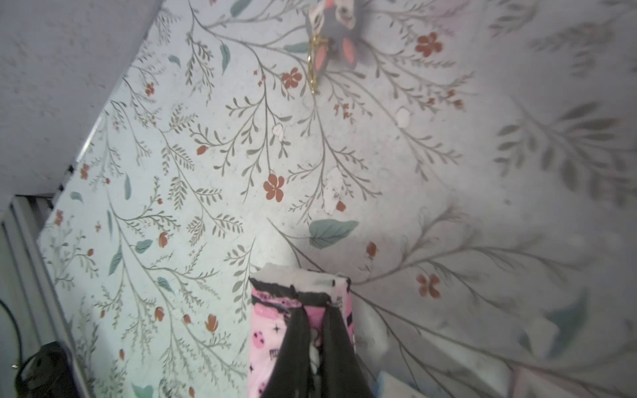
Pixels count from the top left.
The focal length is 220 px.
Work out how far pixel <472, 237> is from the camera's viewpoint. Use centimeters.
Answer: About 11.3 cm.
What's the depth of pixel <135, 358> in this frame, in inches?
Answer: About 7.4 in.
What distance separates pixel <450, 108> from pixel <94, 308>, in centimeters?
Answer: About 33.8 cm.
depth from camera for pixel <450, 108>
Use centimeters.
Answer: About 12.4 cm.
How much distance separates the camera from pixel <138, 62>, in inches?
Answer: About 9.3 in.
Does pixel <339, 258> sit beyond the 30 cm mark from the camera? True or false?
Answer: False.
